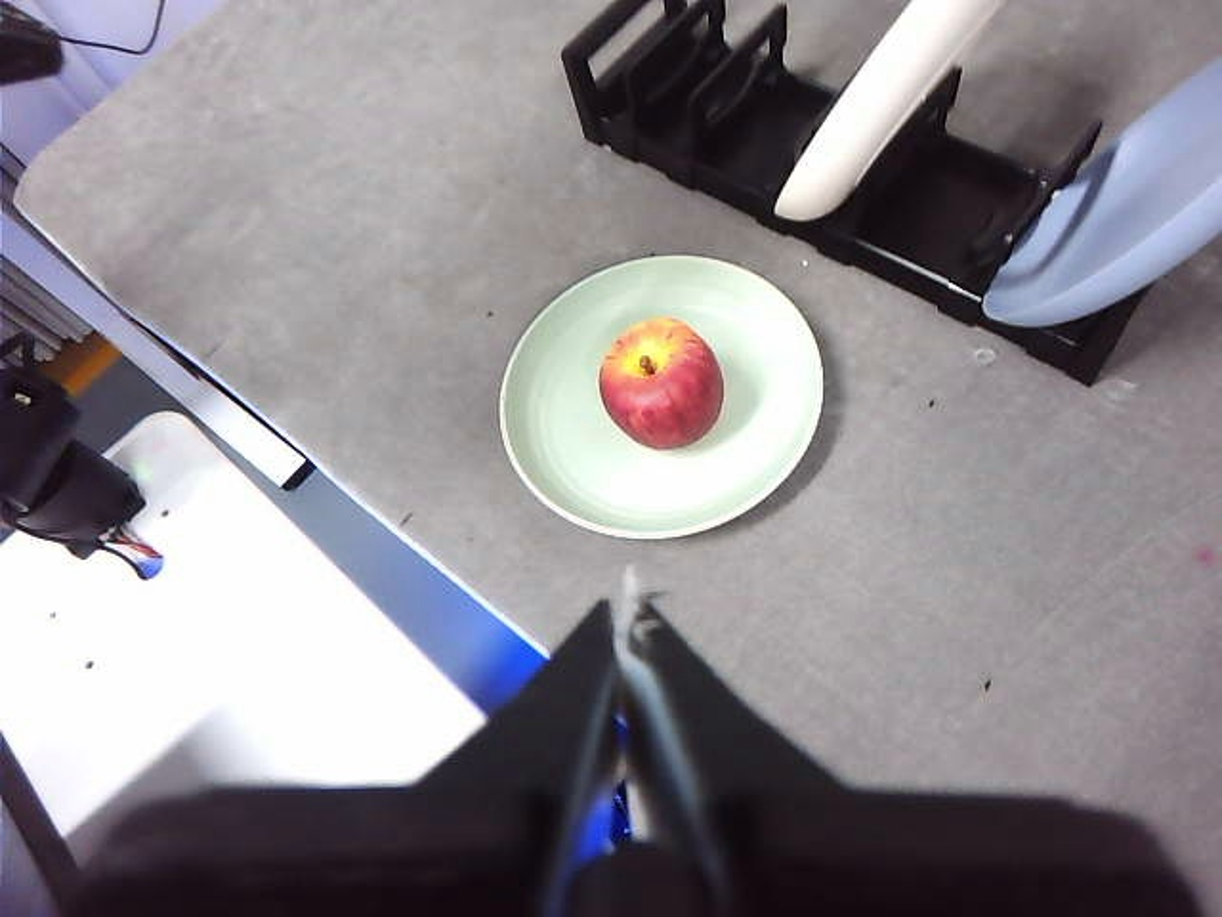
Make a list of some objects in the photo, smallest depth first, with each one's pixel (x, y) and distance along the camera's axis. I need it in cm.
1. light blue plate: [1152, 199]; 42.0 cm
2. red apple: [661, 383]; 47.5 cm
3. light green plate: [558, 436]; 54.2 cm
4. black dish rack: [938, 214]; 56.6 cm

